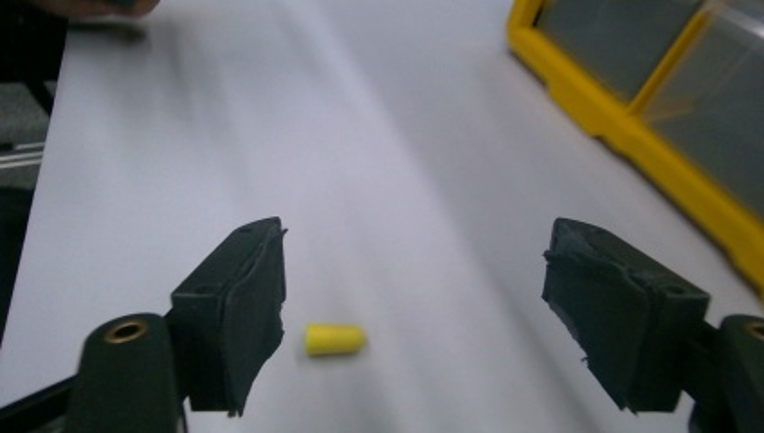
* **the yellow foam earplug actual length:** 2.4cm
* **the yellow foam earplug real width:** 1.2cm
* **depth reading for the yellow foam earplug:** 15.5cm
